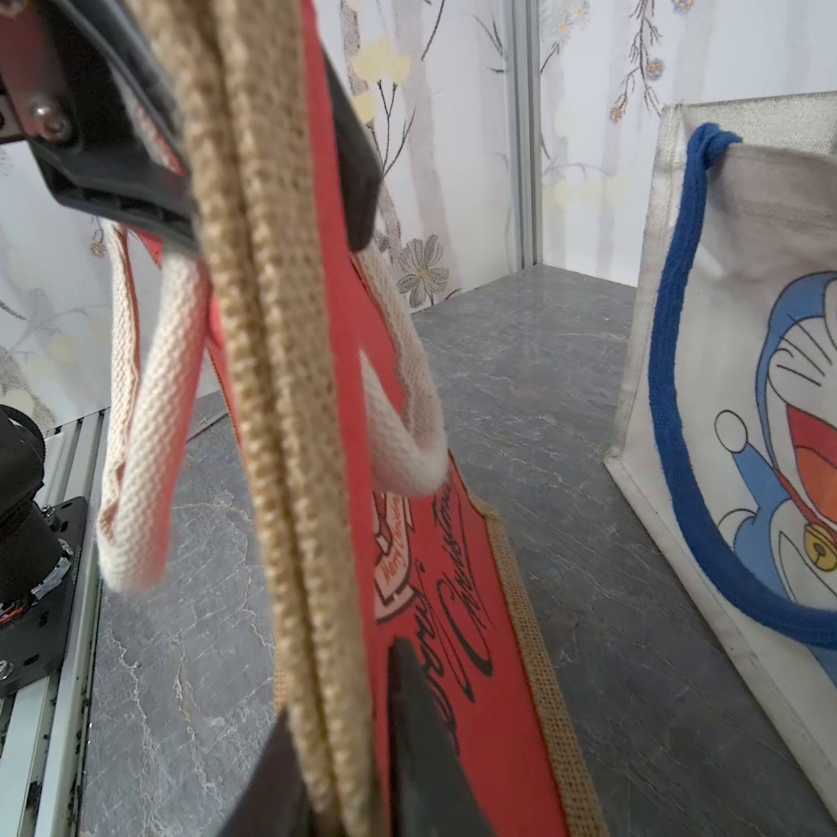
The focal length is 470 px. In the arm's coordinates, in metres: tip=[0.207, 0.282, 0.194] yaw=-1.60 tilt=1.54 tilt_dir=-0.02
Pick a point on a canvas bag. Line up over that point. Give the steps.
Canvas bag: pixel (810, 460)
Where the gripper would land: (355, 675)
Offset right in the picture ≈ 0.185 m
Offset up in the picture ≈ 0.109 m
Picture right, in the arm's axes = (cos(yaw), sin(yaw)) = (cos(-1.60), sin(-1.60)) = (-0.029, -1.000)
Picture up, in the arm's axes = (-sin(yaw), cos(yaw)) = (1.000, -0.029)
Move = offset right × picture right + offset up × picture up = 0.185 × (-0.029, -1.000) + 0.109 × (1.000, -0.029) = (0.104, -0.188) m
Target = tip + move = (0.207, 0.282) + (0.104, -0.188) = (0.311, 0.094) m
Distance to move = √(0.104² + (-0.188)²) = 0.215 m
Lined up to begin with (within 0.02 m)? 0.215 ≥ 0.02, so no
